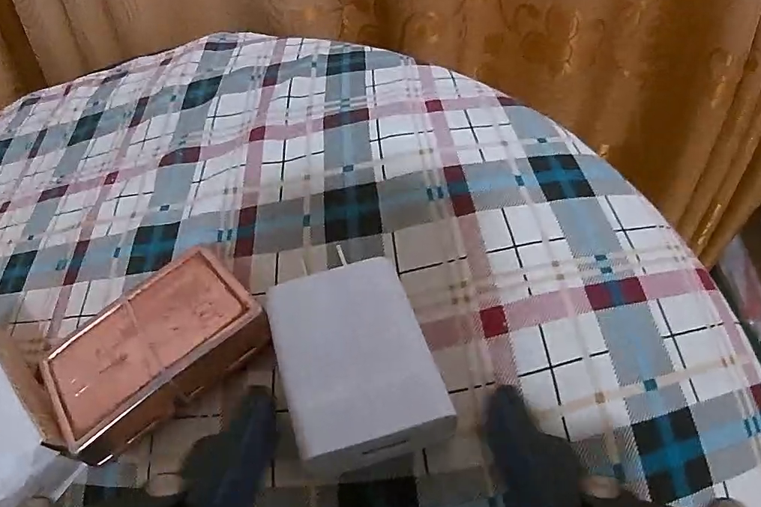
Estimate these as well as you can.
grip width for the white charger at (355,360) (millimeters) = 38
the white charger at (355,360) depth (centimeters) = 11.3
